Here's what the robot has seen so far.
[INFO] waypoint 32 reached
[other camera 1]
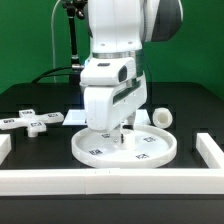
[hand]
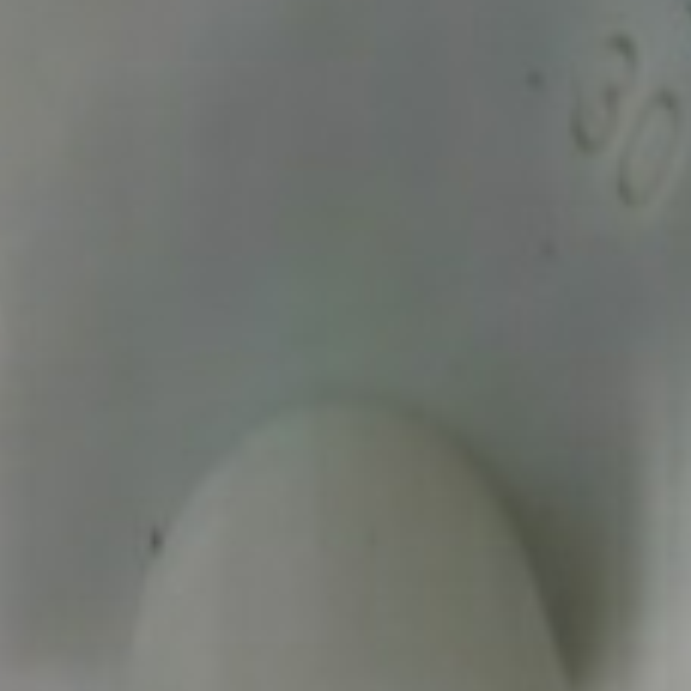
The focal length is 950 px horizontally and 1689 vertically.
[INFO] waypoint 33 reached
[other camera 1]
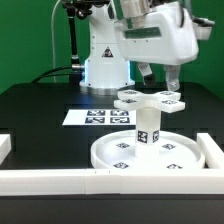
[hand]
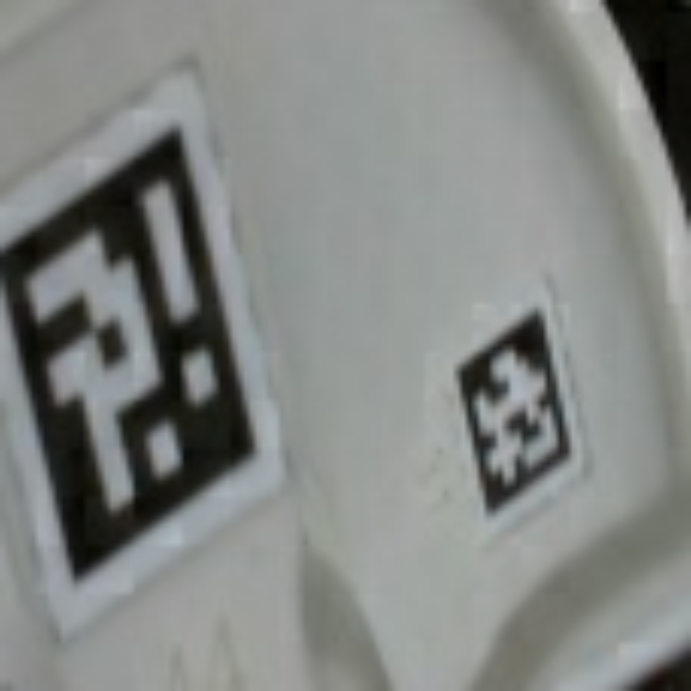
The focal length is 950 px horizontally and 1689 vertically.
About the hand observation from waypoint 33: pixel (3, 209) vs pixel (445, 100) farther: Pixel (445, 100).
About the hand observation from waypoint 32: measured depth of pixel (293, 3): 89 mm.
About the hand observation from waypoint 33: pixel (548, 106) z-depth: 201 mm.
